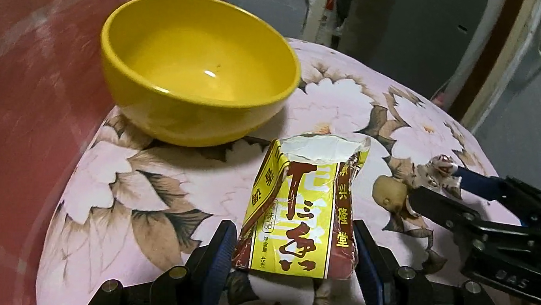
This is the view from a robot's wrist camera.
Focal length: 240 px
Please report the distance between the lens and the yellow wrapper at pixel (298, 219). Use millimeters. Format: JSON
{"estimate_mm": 103}
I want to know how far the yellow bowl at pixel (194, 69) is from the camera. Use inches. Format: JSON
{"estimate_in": 7.6}
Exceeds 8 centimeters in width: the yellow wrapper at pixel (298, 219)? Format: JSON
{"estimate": false}
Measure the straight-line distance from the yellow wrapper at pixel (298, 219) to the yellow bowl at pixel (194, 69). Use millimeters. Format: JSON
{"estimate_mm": 165}
